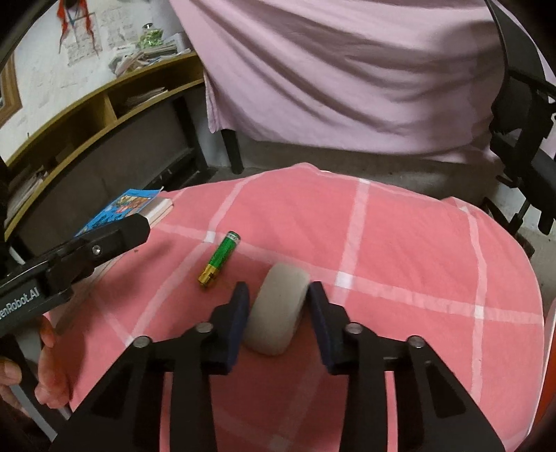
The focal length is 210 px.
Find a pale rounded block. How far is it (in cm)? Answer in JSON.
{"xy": [275, 314], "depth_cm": 10.1}
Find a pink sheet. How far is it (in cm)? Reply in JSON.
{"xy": [410, 264], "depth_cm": 11.8}
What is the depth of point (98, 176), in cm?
70.5
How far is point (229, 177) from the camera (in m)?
1.171
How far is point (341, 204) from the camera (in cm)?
15.2
